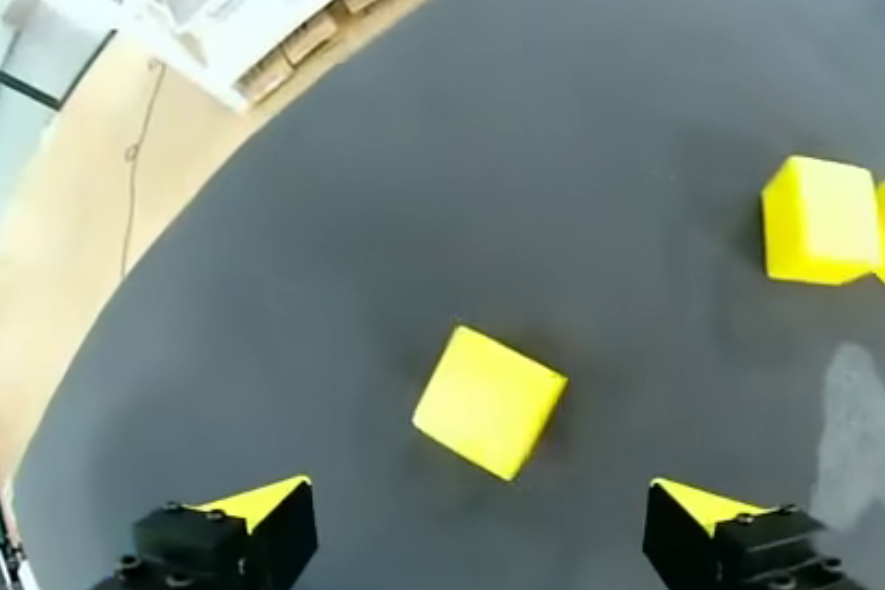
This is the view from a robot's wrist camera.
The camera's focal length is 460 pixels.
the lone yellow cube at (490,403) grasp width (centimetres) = 3
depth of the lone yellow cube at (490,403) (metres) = 0.12
